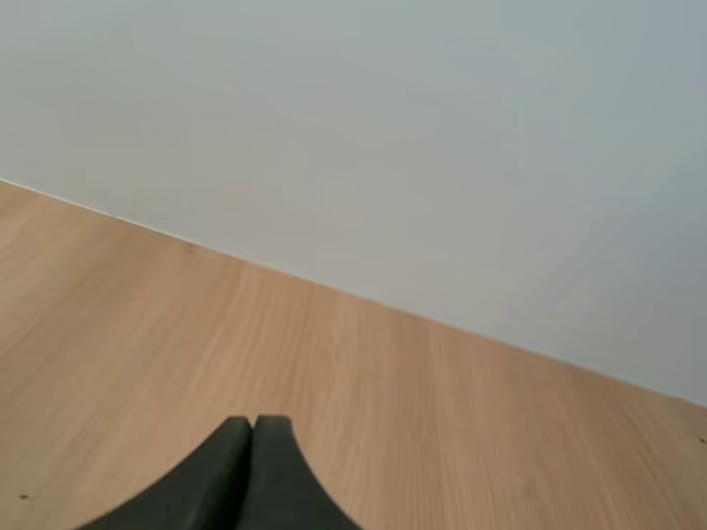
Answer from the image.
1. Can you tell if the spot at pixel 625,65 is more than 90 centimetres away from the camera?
no
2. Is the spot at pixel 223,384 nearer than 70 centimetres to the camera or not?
yes
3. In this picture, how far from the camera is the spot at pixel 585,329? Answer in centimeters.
around 49.3 centimetres
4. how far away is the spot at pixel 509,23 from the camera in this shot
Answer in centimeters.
around 38.4 centimetres
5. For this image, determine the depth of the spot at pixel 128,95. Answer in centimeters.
around 41.9 centimetres
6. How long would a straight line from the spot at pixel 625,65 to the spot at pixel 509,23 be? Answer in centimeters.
around 8.5 centimetres
